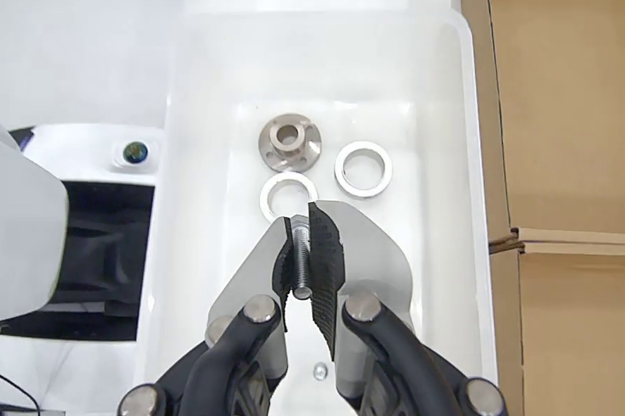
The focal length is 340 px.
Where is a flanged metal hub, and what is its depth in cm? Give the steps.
Pixel: (289, 143)
Edge pixels: (258, 141), (320, 143)
Size in pixels = sqrt((320 - 258)^2 + (143 - 141)^2) = 62 px
Actual size: about 5.5 cm
Depth = focal length * actual size / size in pixels = 340 * 5.5 / 62 = 30.2 cm
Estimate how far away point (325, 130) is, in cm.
31.0
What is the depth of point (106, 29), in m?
1.107
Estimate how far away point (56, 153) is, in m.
0.659
